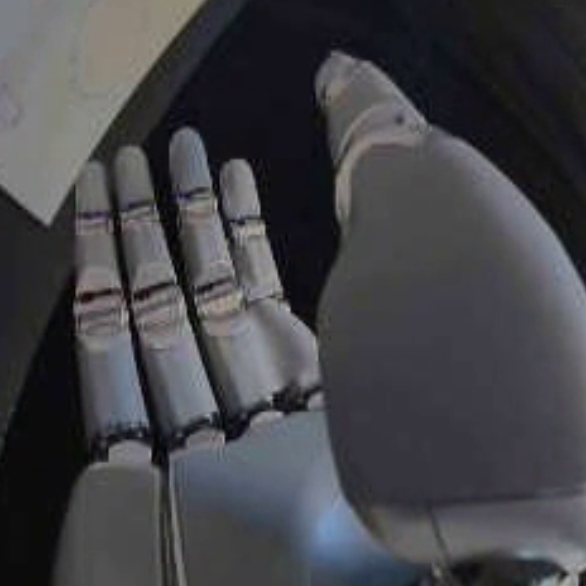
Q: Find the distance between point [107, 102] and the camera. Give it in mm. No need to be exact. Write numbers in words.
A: One hundred ninety-eight millimetres.
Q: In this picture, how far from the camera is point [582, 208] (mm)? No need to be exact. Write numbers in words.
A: Eight hundred six millimetres.
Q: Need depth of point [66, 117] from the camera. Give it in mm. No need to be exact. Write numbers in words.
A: One hundred sixty-six millimetres.
